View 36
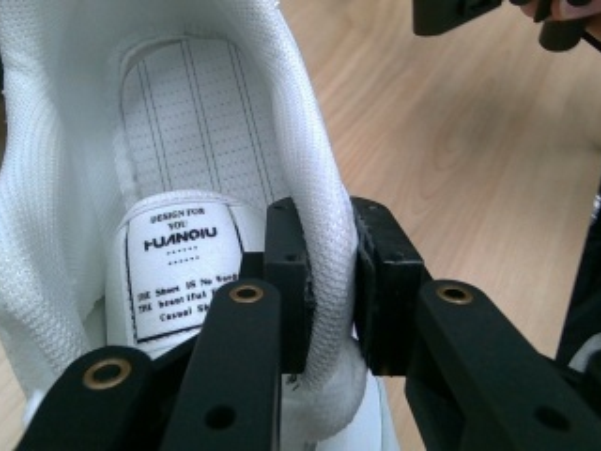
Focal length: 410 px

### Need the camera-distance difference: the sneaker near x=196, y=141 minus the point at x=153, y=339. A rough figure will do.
~2 in

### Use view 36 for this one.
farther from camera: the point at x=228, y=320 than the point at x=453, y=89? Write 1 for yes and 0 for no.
0

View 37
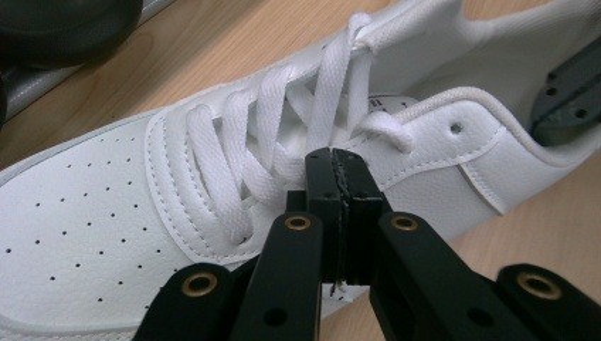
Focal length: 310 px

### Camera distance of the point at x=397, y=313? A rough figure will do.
~3 in

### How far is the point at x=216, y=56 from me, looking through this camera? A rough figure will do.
~8 in

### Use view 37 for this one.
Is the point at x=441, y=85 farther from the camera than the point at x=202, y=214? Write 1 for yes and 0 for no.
1

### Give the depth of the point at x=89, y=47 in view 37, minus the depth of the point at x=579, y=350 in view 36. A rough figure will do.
-5 in

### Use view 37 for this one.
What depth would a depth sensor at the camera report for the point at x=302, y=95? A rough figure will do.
~4 in

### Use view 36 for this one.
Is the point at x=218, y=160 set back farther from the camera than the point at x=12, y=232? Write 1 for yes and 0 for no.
1

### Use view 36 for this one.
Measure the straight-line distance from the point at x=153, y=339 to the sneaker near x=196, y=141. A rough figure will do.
~3 in

